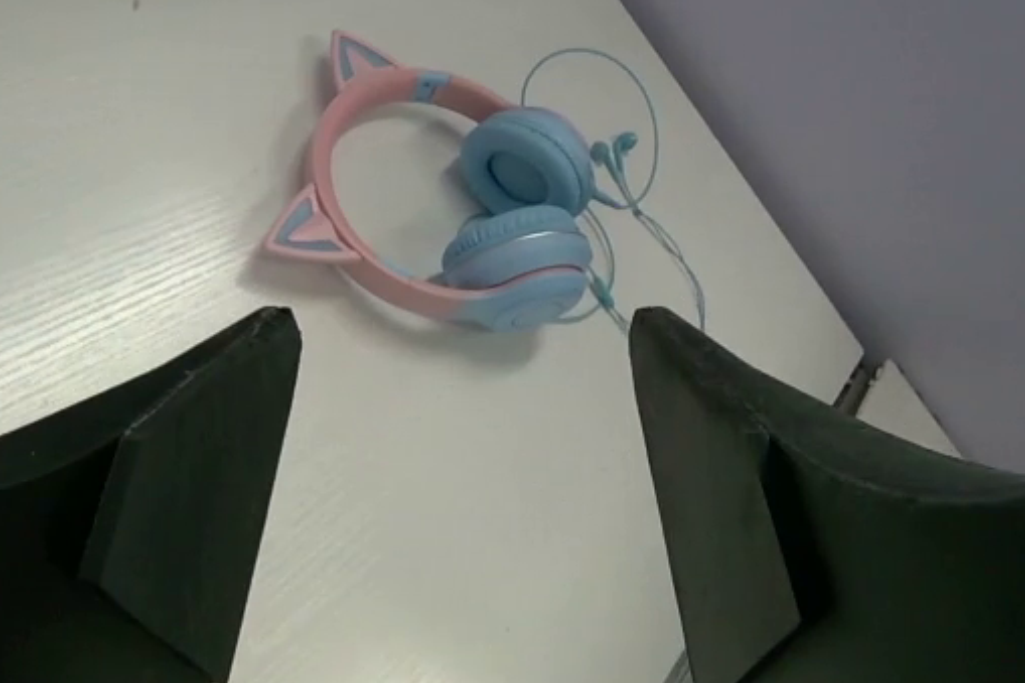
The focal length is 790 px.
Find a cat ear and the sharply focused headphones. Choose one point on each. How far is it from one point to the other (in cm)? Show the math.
Cat ear: at (305, 234), depth ≈ 42.8 cm
Sharply focused headphones: at (514, 268), depth ≈ 44.7 cm
Offset across the image ≈ 11.6 cm
Depth offset = 44.7 - 42.8 = 1.9 cm
Distance = √(offset across the image² + depth offset²) = √(11.6² + 1.9²) = 11.8 cm
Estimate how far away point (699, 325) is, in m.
0.622
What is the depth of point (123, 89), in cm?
42.8
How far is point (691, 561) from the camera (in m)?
0.108
